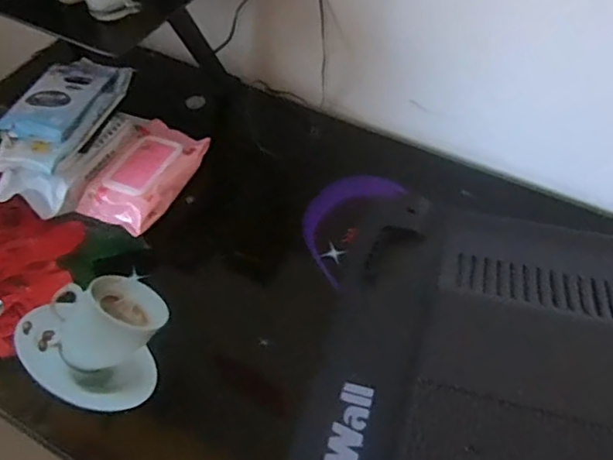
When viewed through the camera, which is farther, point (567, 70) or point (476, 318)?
point (567, 70)

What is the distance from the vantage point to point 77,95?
690 mm

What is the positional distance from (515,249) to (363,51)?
306 millimetres

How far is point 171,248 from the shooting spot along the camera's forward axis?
685 mm

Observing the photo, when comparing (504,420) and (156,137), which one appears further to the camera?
(156,137)

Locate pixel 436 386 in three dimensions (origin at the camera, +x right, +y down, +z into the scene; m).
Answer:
(0.110, 0.133, 0.497)

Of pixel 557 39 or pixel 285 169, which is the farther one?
pixel 285 169

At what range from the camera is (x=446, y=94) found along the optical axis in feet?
2.383

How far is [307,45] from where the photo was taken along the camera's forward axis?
29.24 inches

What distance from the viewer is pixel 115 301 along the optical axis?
0.646 meters

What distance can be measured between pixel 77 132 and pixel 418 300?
435mm

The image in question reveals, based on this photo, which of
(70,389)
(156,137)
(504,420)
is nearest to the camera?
(504,420)

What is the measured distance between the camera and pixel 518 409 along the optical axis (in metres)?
0.467

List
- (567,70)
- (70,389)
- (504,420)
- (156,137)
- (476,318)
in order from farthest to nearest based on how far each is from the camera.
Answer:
(156,137) → (567,70) → (70,389) → (476,318) → (504,420)

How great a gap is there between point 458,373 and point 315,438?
0.135 metres

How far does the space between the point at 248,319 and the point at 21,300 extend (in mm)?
254

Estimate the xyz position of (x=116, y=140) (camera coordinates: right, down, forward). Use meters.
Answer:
(-0.236, -0.111, 0.727)

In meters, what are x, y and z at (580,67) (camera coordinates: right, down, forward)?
(0.298, -0.176, 0.636)

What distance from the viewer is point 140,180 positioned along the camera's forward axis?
682 mm

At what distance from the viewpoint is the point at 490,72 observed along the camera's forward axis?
0.690 metres

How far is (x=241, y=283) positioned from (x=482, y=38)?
39.2 cm

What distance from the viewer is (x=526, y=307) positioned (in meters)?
0.531

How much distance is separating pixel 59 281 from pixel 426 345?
0.411 m
